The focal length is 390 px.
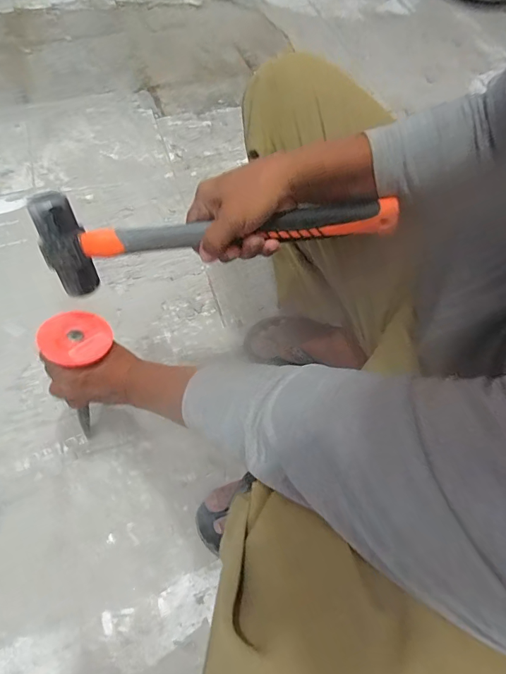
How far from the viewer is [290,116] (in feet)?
1.51

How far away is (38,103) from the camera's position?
3.184 ft

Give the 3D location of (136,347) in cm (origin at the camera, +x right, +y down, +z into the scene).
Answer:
(-20.5, 1.8, 68.8)

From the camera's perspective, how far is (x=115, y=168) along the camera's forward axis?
2.925ft

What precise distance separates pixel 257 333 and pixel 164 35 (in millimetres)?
1060

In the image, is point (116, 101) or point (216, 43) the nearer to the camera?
point (116, 101)

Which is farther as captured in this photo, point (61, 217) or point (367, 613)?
point (61, 217)

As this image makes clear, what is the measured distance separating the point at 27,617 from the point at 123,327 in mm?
434

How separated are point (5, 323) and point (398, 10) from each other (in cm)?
153.6

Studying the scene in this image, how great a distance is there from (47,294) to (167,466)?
0.39 meters

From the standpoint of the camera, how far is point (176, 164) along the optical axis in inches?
35.65

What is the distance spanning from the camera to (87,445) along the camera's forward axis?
1.996 ft

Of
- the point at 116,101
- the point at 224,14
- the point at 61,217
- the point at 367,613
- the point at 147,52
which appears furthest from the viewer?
the point at 224,14

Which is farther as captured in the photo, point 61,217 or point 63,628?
point 63,628

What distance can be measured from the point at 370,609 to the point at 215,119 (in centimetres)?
105.6

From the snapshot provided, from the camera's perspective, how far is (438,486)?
146mm

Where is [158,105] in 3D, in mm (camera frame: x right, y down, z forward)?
(-243, -596, 1003)

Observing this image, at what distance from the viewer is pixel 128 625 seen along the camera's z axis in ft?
1.68

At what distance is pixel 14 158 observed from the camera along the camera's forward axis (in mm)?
884

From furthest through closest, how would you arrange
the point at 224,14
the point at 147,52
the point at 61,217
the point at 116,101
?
the point at 224,14 → the point at 147,52 → the point at 116,101 → the point at 61,217

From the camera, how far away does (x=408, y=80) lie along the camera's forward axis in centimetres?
112.9

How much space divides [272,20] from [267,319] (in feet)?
3.63

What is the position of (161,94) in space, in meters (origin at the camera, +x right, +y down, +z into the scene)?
(-0.239, -0.637, 1.026)
